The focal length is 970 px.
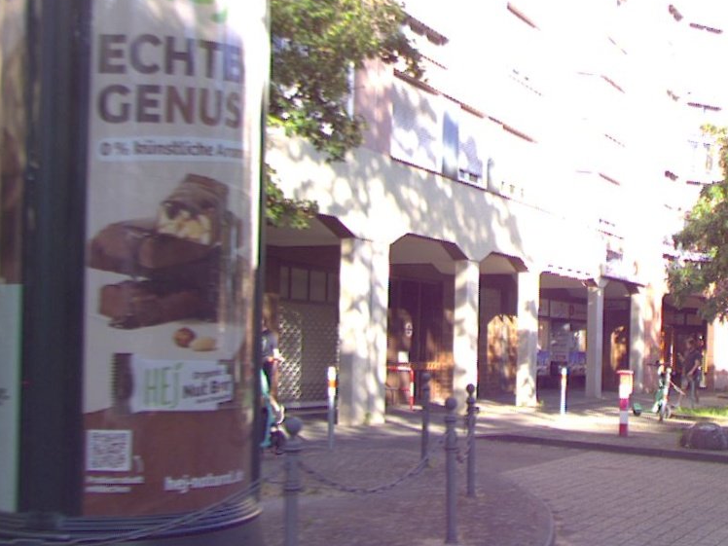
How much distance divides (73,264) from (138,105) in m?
0.86

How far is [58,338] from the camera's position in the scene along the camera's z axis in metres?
5.20

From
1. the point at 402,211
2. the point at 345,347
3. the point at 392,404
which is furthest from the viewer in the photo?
the point at 392,404

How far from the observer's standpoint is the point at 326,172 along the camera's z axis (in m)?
16.3

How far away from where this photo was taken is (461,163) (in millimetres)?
20301

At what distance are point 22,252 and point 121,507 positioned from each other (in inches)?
53.6

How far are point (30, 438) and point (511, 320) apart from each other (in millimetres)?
23080

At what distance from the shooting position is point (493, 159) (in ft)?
70.3

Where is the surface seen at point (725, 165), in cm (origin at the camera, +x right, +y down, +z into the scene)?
(832, -241, 2154)

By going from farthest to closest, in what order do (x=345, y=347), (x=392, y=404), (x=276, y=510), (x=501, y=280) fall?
(x=501, y=280), (x=392, y=404), (x=345, y=347), (x=276, y=510)

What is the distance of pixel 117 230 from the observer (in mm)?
5284

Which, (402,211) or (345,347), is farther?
(402,211)

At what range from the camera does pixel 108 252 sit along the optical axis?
17.3 feet

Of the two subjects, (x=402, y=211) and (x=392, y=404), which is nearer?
(x=402, y=211)

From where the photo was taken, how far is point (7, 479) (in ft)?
17.7

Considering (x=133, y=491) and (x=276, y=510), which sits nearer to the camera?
(x=133, y=491)

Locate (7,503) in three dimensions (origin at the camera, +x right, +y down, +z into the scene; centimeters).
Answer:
(-184, 118, 536)

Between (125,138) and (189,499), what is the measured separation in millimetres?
1862

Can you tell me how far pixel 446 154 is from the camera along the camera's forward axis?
64.5ft

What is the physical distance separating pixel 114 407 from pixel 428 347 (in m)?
19.0

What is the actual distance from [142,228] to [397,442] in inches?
358

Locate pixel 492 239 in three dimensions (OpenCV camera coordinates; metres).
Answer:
(2.86, -0.71, 21.15)

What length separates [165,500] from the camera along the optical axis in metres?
5.28
